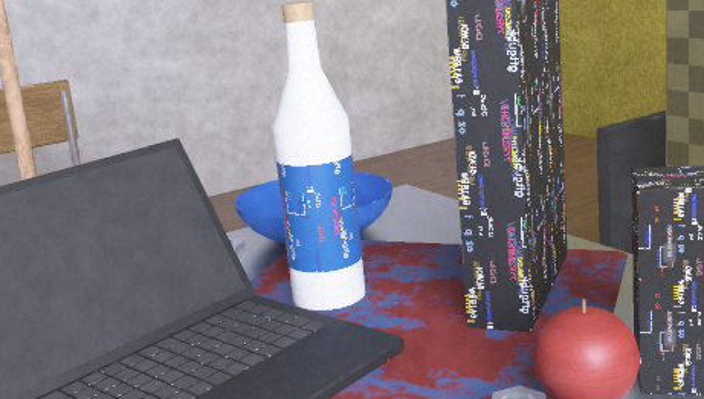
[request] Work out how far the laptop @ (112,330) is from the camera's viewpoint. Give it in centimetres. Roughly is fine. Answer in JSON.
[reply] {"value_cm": 79}
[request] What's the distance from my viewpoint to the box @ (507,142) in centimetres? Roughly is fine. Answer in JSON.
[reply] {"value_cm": 73}
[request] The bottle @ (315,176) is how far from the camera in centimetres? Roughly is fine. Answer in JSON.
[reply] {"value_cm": 83}
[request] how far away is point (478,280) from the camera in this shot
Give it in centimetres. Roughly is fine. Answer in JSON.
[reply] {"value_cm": 78}
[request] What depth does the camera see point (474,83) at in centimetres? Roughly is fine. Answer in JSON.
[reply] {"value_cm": 73}
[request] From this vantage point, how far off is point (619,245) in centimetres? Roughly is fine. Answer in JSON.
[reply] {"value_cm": 233}
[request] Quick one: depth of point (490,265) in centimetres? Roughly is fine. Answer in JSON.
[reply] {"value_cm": 77}
